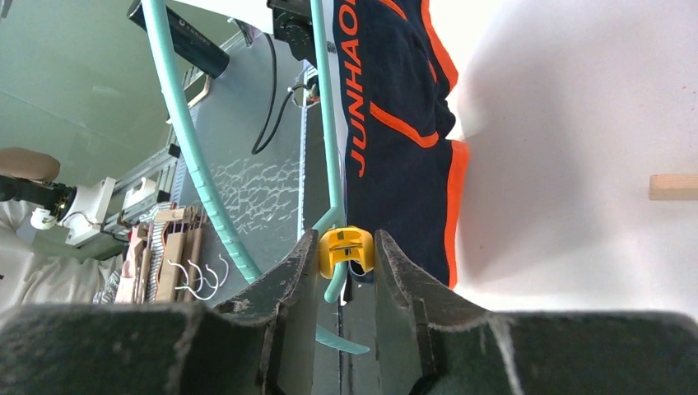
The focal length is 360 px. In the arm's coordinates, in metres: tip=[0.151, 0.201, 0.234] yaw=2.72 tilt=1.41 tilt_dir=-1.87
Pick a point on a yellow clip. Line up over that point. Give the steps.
Yellow clip: pixel (345, 242)
Where the gripper would land: (348, 238)
Gap right in the picture ≈ 0.004 m
Gap up in the picture ≈ -0.005 m
Picture right, in the arm's axes = (cos(yaw), sin(yaw)) = (cos(2.72), sin(2.72)) = (-0.912, 0.409)
Picture up, in the arm's axes = (-sin(yaw), cos(yaw)) = (-0.409, -0.912)
Move = gap right × picture right + gap up × picture up = 0.004 × (-0.912, 0.409) + (-0.005) × (-0.409, -0.912) = (-0.002, 0.006) m
Target = tip + move = (0.151, 0.201) + (-0.002, 0.006) = (0.149, 0.207) m
Distance to move = √((-0.002)² + 0.006²) = 0.006 m
Lined up already (within 0.02 m)? 0.006 < 0.02, so yes
